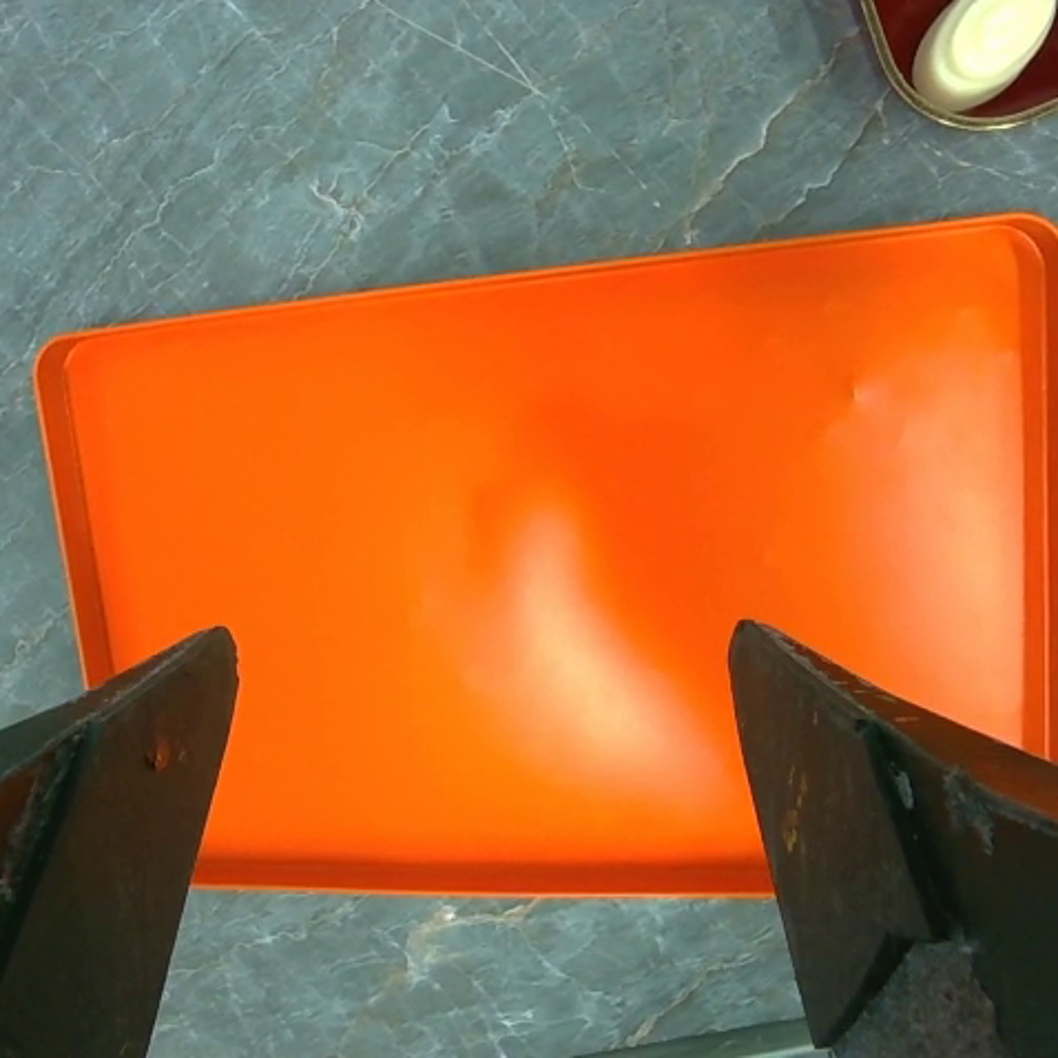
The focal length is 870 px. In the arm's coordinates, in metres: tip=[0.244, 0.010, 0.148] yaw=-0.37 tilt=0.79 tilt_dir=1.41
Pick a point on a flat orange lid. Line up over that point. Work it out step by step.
Flat orange lid: pixel (545, 554)
Where the gripper would land: (575, 543)
Error right in the image ≈ -0.010 m
Error up in the image ≈ -0.004 m
Image right, in the arm's axes = (cos(yaw), sin(yaw)) = (cos(-0.37), sin(-0.37)) = (0.932, -0.362)
Image up, in the arm's axes = (-sin(yaw), cos(yaw)) = (0.362, 0.932)
Move = error right · image right + error up · image up = -0.010 · (0.932, -0.362) + (-0.004) · (0.362, 0.932) = (-0.011, 0.000) m
Goal = tip + move = (0.244, 0.010) + (-0.011, 0.000) = (0.233, 0.010) m
Length of the move = √((-0.011)² + 0.000²) = 0.011 m
Lined up to begin with (within 0.02 m)? 0.011 < 0.02, so yes
